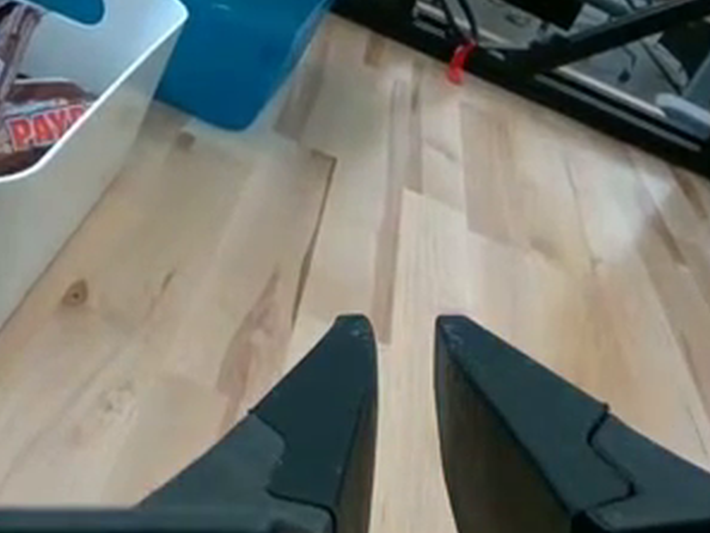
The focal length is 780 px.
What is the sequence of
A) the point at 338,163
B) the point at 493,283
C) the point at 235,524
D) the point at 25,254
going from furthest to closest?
the point at 338,163
the point at 493,283
the point at 25,254
the point at 235,524

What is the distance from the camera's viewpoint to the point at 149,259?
32.6cm

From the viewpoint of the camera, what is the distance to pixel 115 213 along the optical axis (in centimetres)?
34.0

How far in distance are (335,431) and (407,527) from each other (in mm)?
216

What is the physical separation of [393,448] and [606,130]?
53.1 centimetres

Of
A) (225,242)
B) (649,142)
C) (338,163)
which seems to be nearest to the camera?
(225,242)

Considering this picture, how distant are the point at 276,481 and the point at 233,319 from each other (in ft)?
0.850

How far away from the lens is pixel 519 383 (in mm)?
84

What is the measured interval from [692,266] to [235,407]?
0.399m

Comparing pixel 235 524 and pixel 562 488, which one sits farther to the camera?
pixel 562 488

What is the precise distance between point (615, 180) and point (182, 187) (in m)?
0.397

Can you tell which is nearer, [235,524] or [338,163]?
[235,524]

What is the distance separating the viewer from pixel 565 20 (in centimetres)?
107.9

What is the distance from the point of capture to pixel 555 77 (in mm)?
733

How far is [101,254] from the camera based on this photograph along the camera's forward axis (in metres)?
0.316

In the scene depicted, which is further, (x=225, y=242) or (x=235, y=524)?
(x=225, y=242)

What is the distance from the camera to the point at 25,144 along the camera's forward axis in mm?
299

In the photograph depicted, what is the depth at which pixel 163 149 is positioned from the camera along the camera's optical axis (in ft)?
1.297

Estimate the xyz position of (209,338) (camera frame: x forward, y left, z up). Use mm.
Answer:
(305, 57, -28)

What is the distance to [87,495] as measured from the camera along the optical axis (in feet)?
0.766

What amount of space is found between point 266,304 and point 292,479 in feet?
0.894

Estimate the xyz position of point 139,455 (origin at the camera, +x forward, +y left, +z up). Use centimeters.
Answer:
(25.2, 6.9, -6.0)

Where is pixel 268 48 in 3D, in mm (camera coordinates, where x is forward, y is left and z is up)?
(411, 47, 118)
